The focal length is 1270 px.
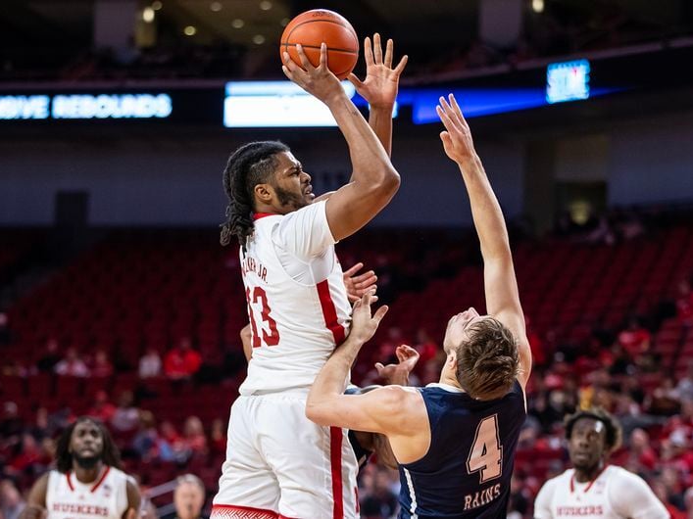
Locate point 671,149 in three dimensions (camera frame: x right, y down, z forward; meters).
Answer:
(5.45, -1.85, 21.08)

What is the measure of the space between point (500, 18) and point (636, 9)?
8.81 ft

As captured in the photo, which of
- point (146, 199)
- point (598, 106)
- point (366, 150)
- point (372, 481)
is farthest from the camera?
point (146, 199)

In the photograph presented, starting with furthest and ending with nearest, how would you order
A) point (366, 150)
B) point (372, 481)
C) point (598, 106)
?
point (598, 106) > point (372, 481) > point (366, 150)

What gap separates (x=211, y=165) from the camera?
24.8 metres

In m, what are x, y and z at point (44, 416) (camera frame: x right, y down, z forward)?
(-3.81, 1.98, 16.03)

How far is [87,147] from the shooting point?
83.0 feet

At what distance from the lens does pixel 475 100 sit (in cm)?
2017

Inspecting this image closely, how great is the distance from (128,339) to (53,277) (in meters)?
4.21

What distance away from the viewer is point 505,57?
2048 centimetres

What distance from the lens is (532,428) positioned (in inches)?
497

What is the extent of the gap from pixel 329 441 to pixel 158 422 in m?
12.4

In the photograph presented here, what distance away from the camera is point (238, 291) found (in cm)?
2066

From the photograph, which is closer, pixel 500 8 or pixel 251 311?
pixel 251 311

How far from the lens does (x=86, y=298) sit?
2156 cm

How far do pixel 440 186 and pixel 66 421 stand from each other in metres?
9.71

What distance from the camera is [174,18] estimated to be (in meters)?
26.4

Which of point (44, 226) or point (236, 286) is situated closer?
point (236, 286)

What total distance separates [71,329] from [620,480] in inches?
591

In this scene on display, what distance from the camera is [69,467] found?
7.24 metres

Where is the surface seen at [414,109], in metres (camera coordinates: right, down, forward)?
(1.11, -2.47, 20.72)

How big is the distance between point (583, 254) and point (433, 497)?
1554cm

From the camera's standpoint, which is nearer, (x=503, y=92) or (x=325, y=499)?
(x=325, y=499)
